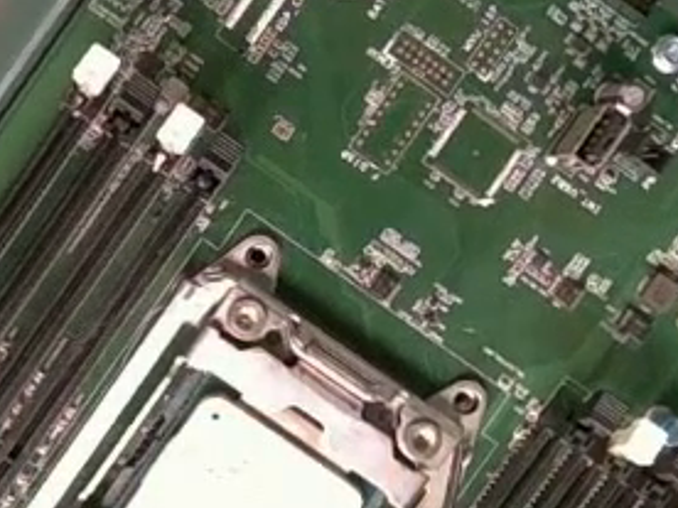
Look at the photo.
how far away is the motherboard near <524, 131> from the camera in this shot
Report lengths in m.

0.219

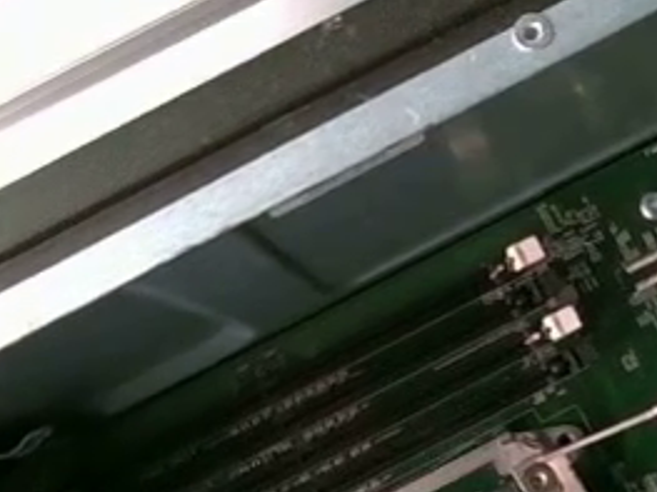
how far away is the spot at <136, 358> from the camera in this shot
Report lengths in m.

0.246

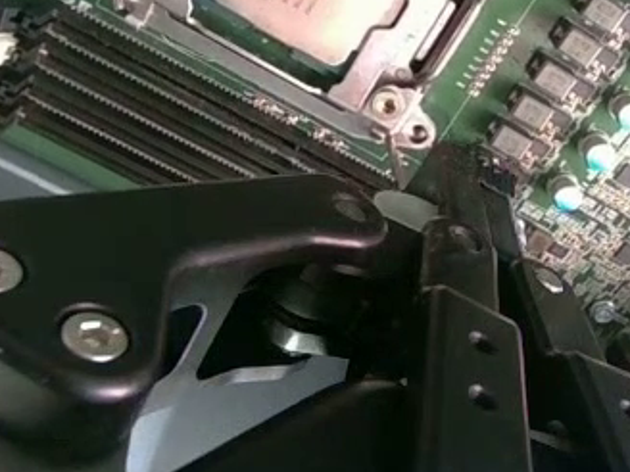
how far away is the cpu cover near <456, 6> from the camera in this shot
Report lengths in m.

0.191

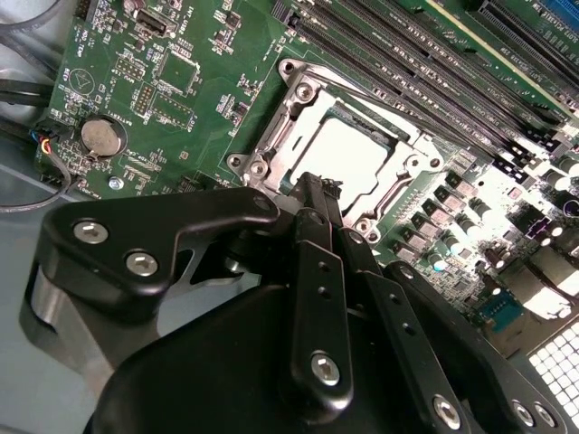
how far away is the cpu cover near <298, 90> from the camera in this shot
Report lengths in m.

0.173

